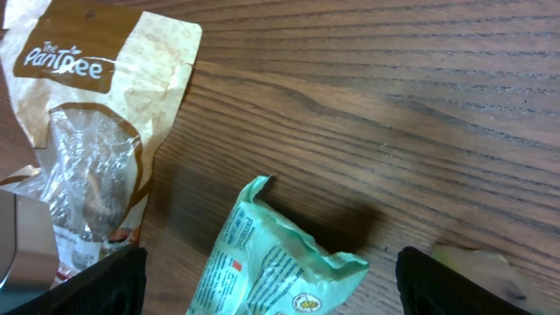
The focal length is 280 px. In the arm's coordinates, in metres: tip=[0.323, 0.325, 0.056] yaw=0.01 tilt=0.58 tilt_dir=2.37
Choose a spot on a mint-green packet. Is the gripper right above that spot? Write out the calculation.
Mint-green packet: at (271, 275)
Spot straight below the gripper: (328, 218)
Offset right in the picture ≈ -0.015 m
Offset up in the picture ≈ -0.019 m
Picture right, in the arm's axes = (cos(yaw), sin(yaw)) = (cos(0.01), sin(0.01)) = (1.000, 0.010)
Picture up, in the arm's axes = (-sin(yaw), cos(yaw)) = (-0.010, 1.000)
Move = offset right · picture right + offset up · picture up = -0.015 · (1.000, 0.010) + (-0.019) · (-0.010, 1.000) = (-0.015, -0.019) m
Target = tip + move = (0.323, 0.325) + (-0.015, -0.019) = (0.308, 0.306) m
Length of the move = √((-0.015)² + (-0.019)²) = 0.024 m
Lined up (within 0.02 m)? 0.024 ≥ 0.02, so no
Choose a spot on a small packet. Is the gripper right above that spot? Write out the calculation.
Small packet: at (98, 57)
Spot straight below the gripper: (328, 218)
Offset right in the picture ≈ -0.138 m
Offset up in the picture ≈ 0.094 m
Picture right, in the arm's axes = (cos(yaw), sin(yaw)) = (cos(0.01), sin(0.01)) = (1.000, 0.010)
Picture up, in the arm's axes = (-sin(yaw), cos(yaw)) = (-0.010, 1.000)
Move = offset right · picture right + offset up · picture up = -0.138 · (1.000, 0.010) + 0.094 · (-0.010, 1.000) = (-0.139, 0.093) m
Target = tip + move = (0.323, 0.325) + (-0.139, 0.093) = (0.184, 0.418) m
Length of the move = √((-0.139)² + 0.093²) = 0.167 m
Lined up (within 0.02 m)? 0.167 ≥ 0.02, so no
